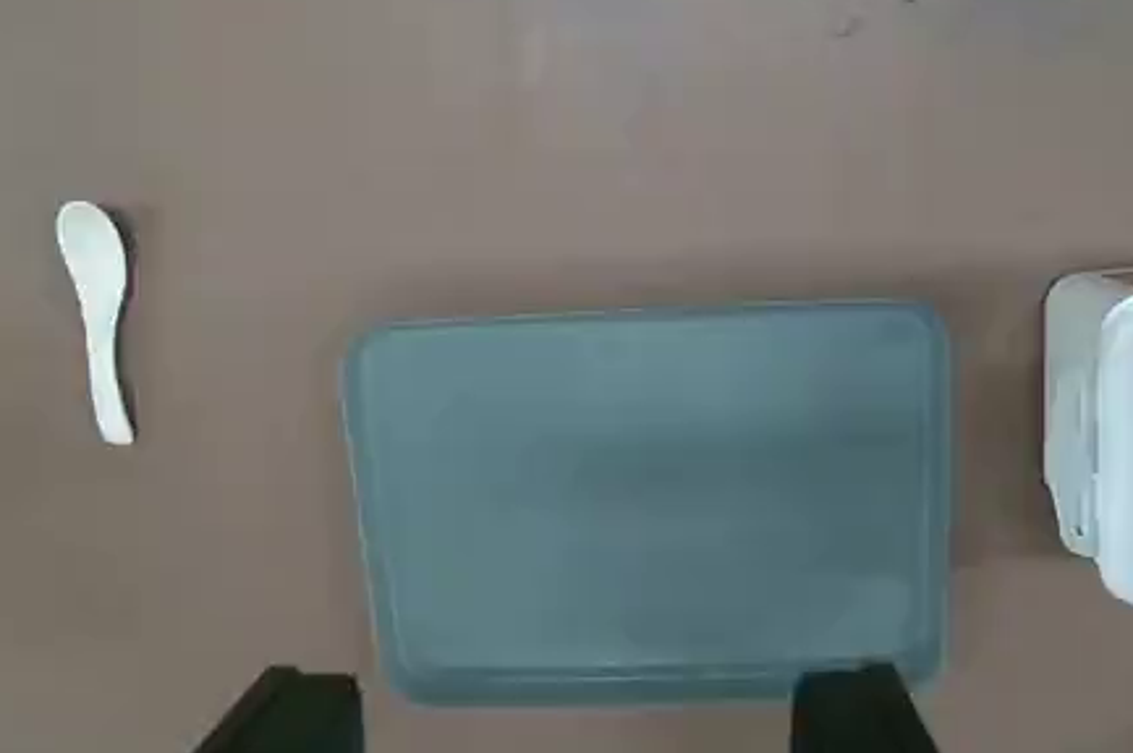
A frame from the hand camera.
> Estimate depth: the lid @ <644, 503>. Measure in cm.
It's roughly 60 cm from the lens.
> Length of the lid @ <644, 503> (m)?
Around 0.35 m long.
